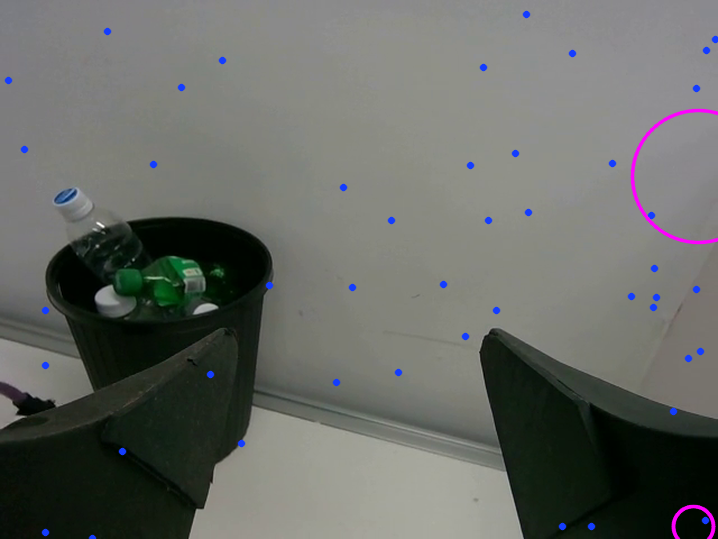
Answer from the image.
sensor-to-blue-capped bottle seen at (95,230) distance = 483 mm
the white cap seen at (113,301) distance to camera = 487 mm
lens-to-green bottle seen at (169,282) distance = 518 mm
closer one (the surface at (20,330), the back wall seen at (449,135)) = the back wall seen at (449,135)
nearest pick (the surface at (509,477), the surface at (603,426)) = the surface at (603,426)
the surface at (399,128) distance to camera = 528 mm
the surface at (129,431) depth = 79 mm
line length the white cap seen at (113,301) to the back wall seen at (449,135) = 427 mm
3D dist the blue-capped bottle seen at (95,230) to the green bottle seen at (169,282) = 95 mm
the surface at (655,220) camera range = 514 mm
